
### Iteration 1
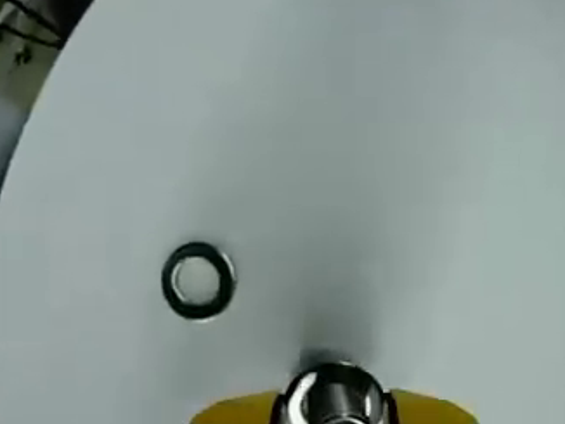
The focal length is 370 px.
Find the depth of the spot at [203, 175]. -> 17.5cm
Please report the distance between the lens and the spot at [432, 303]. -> 15.7cm
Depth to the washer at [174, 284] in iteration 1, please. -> 16.5cm

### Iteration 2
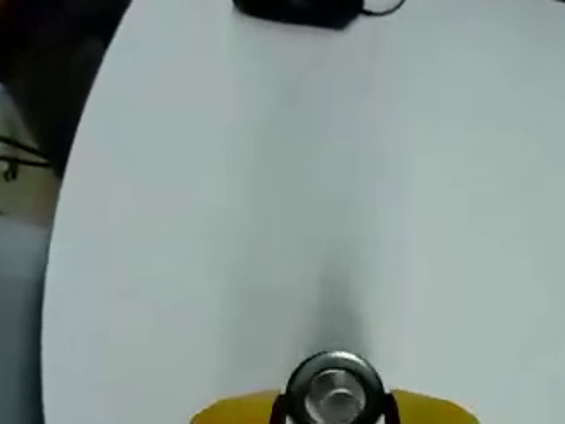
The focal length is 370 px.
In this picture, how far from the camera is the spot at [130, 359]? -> 21.4cm
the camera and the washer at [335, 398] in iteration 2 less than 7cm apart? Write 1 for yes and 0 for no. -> 0
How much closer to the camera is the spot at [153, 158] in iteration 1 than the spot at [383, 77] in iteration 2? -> 7.2cm
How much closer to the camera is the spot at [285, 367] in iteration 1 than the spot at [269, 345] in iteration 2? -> 5.0cm
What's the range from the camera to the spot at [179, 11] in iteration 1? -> 19.6cm
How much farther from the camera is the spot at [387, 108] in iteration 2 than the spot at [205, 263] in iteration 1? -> 7.5cm
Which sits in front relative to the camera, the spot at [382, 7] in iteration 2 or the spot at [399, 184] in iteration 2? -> the spot at [399, 184] in iteration 2
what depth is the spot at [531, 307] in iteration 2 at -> 18.8cm
